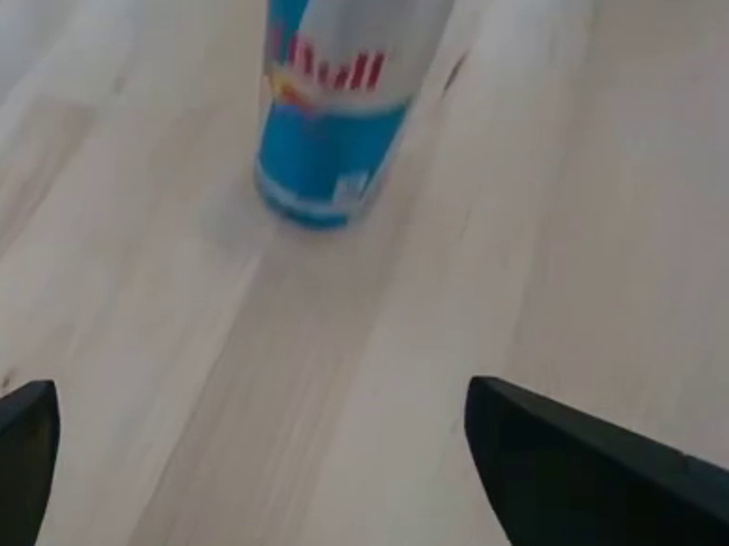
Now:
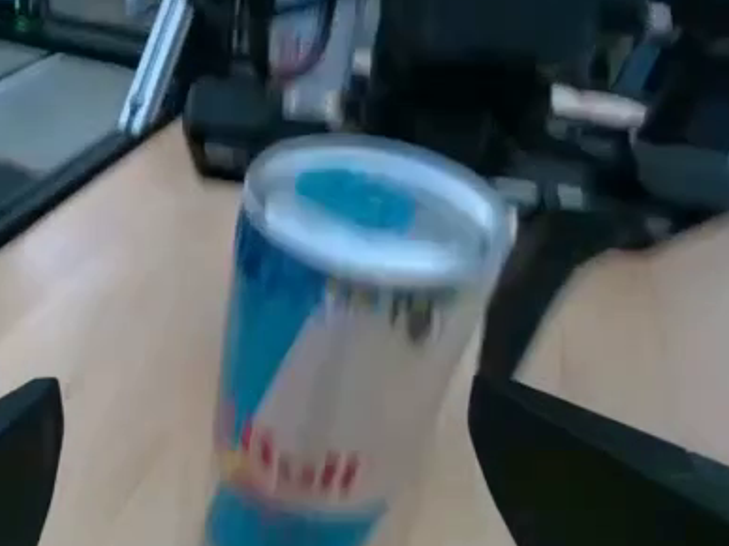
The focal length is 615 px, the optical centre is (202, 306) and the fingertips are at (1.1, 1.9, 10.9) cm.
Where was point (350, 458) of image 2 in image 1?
[377, 53]
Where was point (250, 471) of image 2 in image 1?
[295, 85]
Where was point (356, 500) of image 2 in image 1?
[383, 89]
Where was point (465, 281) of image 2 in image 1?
out of view
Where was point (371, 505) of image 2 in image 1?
[397, 96]
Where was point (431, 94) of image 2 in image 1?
out of view
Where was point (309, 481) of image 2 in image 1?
[343, 80]
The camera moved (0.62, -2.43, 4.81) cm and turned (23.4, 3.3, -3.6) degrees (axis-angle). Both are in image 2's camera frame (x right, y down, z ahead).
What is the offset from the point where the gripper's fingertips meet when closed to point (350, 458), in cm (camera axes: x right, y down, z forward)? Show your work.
In image 1: (377, 53)
Lens distortion: small
Without the rotation = (377, 53) rotated by (-23.4, -3.3, 3.6) degrees = (334, 328)
Parallax in y = 328 - 458 = -130 px
Pixels from centre = 328 - 306 = 22 px
Depth = (focal length · move down - pixels from centre · move ahead) / parallax = (615 · (-2.43) - 22 · 4.81) / (-130) = (-1494.45 - 105.82) / (-130) = -1600.27 / (-130) = 12.3 cm
Right of the camera = (x - centre x) · depth / focal length = (350 - 202) · 12.3 / 615 = 3.0 cm
Down from the camera = (y - centre y) · depth / focal length = (458 - 306) · 12.3 / 615 = 3.0 cm
From the fingertips = (right, down, depth) - fingertips = (3.0, 3.0, 12.3) - (1.1, 1.9, 10.9) = (1.9, 1.1, 1.4) cm
If I closed now, would that point be between the fingertips? maybe
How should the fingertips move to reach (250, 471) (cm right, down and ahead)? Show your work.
In image 1: (295, 85)
Lens distortion: small
Without the rotation = (295, 85) rotated by (-23.4, -3.3, 3.6) degrees = (260, 350)
Parallax in y = 350 - 471 = -121 px
Pixels from centre = 350 - 306 = 44 px
Depth = (focal length · move down - pixels from centre · move ahead) / parallax = (615 · (-2.43) - 44 · 4.81) / (-121) = (-1494.45 - 211.64) / (-121) = -1706.09 / (-121) = 14.1 cm
Right of the camera = (x - centre x) · depth / focal length = (250 - 202) · 14.1 / 615 = 1.1 cm
Down from the camera = (y - centre y) · depth / focal length = (471 - 306) · 14.1 / 615 = 3.8 cm
From the fingertips = (right, down, depth) - fingertips = (1.1, 3.8, 14.1) - (1.1, 1.9, 10.9) = (0.0, 1.9, 3.2) cm
If I closed now, would that point be between the fingertips? no
